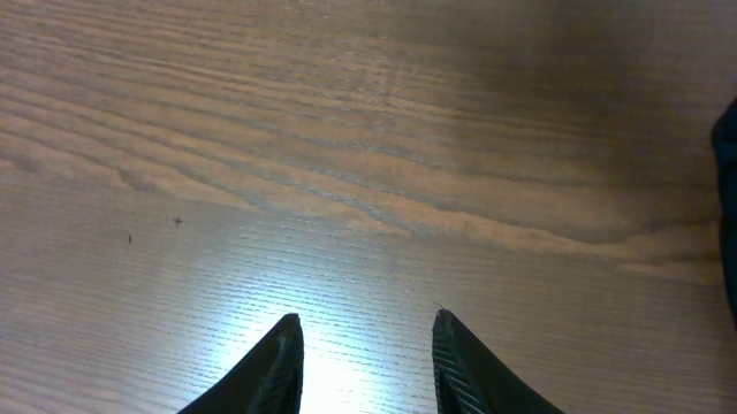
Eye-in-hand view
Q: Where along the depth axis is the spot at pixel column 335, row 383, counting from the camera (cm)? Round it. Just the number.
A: 26
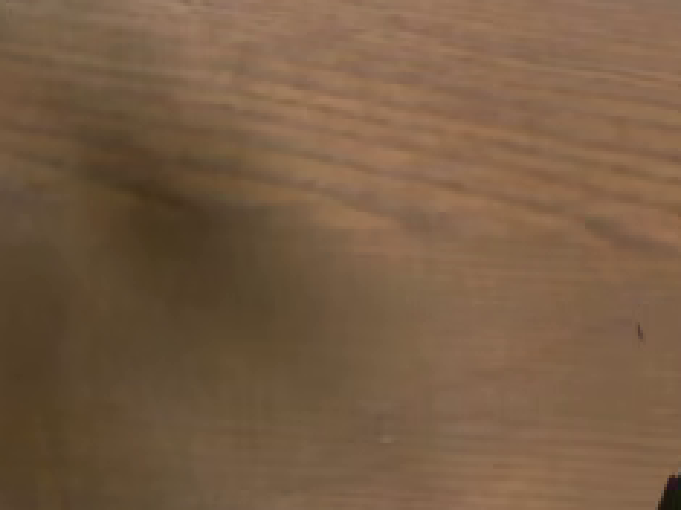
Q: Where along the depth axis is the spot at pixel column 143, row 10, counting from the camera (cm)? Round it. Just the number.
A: 39
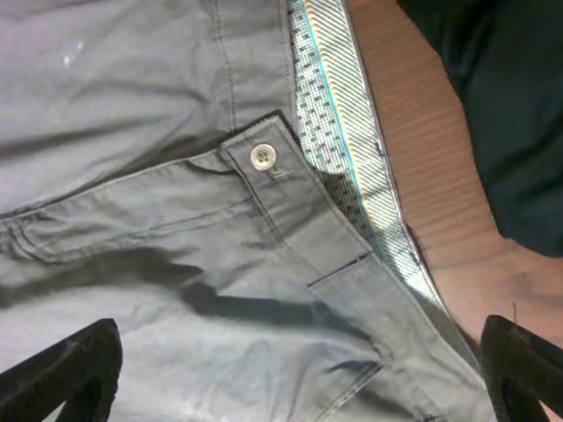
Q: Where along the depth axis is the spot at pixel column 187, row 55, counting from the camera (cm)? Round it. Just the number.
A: 23
